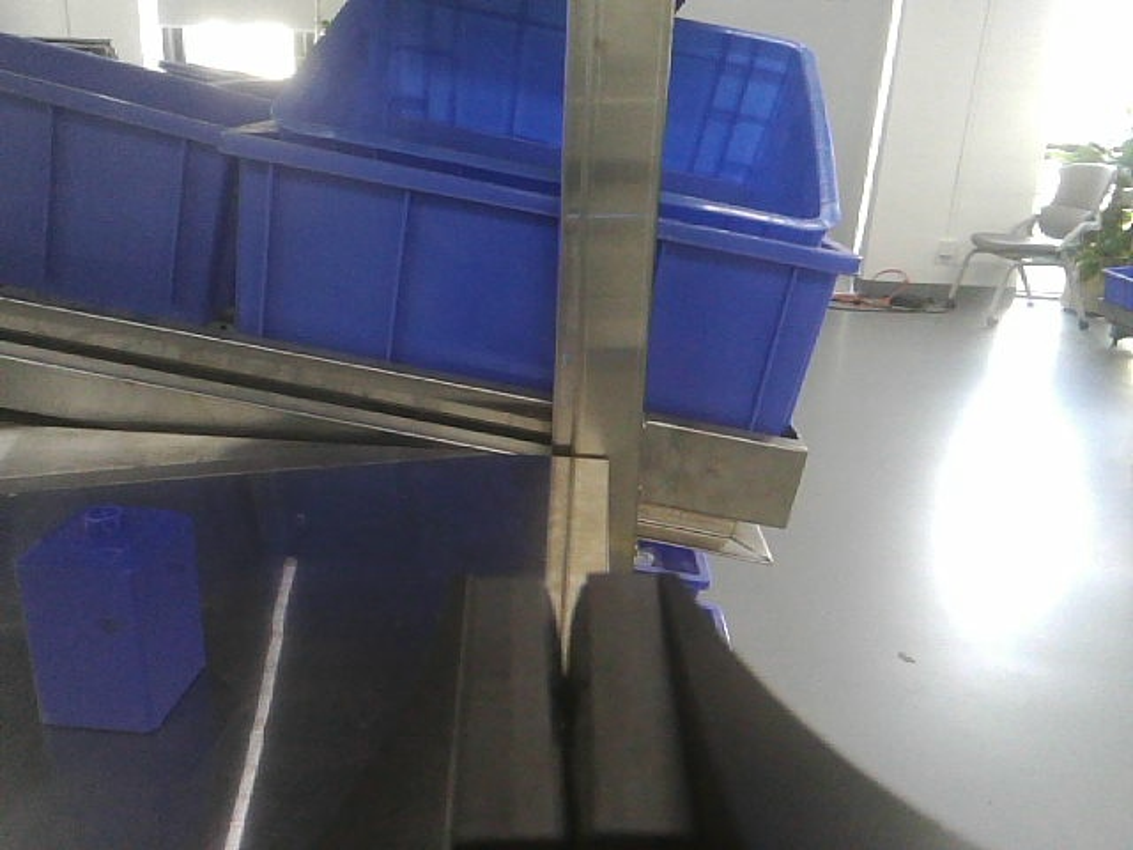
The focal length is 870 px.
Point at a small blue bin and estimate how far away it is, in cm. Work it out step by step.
Location: (108, 585)
Endpoints: (102, 507), (121, 729)
Span in the image = √((121 - 102)² + (729 - 507)²) = 223 px
Physical span ≈ 8.4 cm
Depth = focal length × physical span / span in the image = 870 × 8.4 / 223 = 32.8 cm
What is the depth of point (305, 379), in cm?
67.4
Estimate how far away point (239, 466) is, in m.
0.590
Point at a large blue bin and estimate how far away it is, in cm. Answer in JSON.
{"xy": [379, 257], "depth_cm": 67.5}
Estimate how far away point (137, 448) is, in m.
0.614
